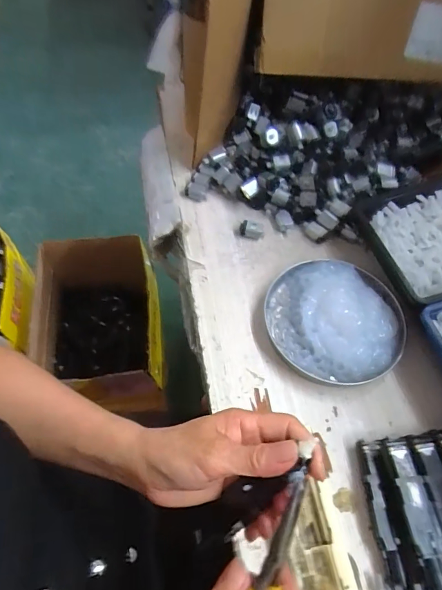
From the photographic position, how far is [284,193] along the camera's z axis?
48.3cm

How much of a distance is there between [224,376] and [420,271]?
246 mm

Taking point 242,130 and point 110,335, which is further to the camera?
point 110,335

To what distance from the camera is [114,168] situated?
61.72 inches

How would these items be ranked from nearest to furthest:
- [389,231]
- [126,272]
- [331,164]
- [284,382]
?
[284,382], [389,231], [331,164], [126,272]

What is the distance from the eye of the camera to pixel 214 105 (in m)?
0.482

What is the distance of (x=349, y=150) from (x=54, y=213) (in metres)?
1.197

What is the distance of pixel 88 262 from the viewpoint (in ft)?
2.851

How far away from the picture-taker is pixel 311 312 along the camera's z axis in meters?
0.414

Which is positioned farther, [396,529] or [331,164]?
[331,164]

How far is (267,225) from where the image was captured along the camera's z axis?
49.8 cm

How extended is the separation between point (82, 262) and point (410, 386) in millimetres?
709

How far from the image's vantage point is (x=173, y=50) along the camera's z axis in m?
0.533

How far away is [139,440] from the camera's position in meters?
0.266

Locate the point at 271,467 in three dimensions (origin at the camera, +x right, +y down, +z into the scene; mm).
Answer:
(30, 103, 234)

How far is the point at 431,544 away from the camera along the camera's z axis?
29.1 centimetres

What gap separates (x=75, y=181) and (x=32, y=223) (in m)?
0.322

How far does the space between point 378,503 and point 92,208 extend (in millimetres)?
1369

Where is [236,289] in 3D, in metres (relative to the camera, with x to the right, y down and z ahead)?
(0.018, -0.007, 0.447)

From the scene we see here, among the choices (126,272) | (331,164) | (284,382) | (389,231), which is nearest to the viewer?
(284,382)

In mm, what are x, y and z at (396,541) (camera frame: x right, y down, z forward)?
(136, 192, 305)

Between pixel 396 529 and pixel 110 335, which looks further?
pixel 110 335

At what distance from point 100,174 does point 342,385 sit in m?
1.462
